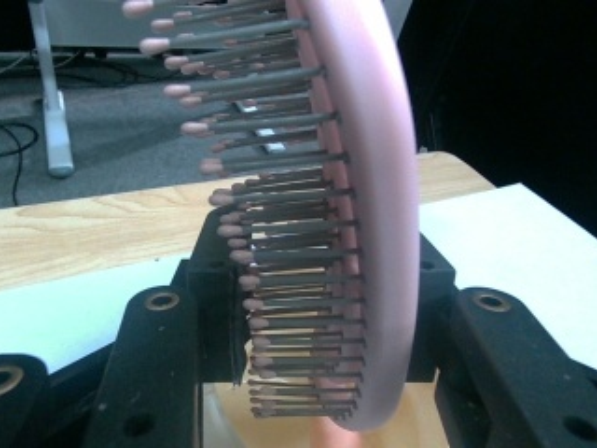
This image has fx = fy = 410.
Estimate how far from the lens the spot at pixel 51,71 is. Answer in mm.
1272 mm.
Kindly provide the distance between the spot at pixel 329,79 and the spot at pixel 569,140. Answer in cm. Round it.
123 cm.
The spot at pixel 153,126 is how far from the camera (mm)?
1482 mm.
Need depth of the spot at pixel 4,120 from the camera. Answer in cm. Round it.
129 cm.
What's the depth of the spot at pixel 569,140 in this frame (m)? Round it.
1.07 m.
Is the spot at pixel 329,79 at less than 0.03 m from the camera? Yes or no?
No.
